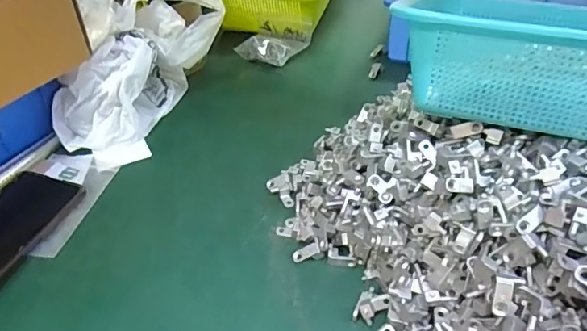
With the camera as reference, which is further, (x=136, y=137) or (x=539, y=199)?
(x=136, y=137)

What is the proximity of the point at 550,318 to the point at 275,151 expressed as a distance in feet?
0.986

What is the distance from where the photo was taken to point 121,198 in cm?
45.5

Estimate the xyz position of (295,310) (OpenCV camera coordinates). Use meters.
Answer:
(0.001, 0.108, 0.359)

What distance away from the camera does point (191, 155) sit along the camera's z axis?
50.3cm

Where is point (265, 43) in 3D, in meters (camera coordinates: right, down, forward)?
(-0.035, -0.155, 0.616)

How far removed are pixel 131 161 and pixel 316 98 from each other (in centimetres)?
22.6

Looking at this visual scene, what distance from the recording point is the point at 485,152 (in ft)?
1.128

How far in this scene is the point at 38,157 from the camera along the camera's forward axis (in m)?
0.490

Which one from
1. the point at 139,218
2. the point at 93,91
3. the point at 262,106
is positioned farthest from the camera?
the point at 262,106

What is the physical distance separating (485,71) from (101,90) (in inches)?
14.00

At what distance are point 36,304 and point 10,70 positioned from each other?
231 millimetres

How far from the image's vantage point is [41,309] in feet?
1.209

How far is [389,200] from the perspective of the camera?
1.203 feet

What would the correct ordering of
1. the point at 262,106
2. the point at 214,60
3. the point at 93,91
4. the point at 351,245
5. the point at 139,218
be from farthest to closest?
the point at 214,60
the point at 262,106
the point at 93,91
the point at 139,218
the point at 351,245

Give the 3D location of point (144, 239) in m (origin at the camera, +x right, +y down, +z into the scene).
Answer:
(-0.129, 0.064, 0.418)

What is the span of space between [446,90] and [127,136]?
32.5cm

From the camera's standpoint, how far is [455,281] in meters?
0.323

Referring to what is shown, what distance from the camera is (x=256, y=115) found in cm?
55.5

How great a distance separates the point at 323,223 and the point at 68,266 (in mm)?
213

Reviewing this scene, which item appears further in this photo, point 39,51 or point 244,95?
point 244,95

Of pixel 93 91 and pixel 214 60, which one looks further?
pixel 214 60

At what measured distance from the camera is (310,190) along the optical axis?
0.438 m
